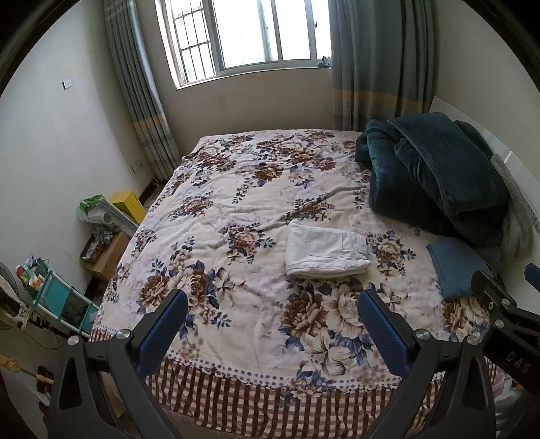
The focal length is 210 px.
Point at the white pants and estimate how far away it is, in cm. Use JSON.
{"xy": [326, 252], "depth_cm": 76.5}
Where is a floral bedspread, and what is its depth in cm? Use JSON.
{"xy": [236, 209], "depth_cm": 102.4}
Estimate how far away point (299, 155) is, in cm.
130.0
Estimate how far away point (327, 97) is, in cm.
154.2
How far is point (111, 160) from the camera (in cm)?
153.1
